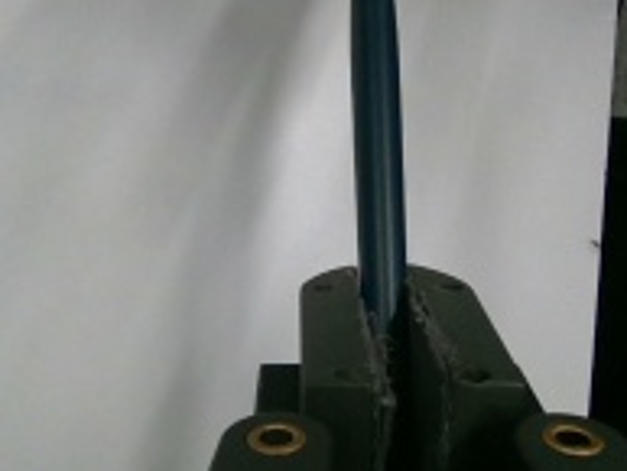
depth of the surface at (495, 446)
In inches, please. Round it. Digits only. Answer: 3
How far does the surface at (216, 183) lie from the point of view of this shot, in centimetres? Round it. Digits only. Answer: 20
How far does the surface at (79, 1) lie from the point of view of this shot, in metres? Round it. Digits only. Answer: 0.23
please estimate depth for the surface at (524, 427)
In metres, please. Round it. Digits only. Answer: 0.07
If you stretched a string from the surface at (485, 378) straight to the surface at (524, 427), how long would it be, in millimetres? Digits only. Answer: 8
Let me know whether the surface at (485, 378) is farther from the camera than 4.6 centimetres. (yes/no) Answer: Yes.
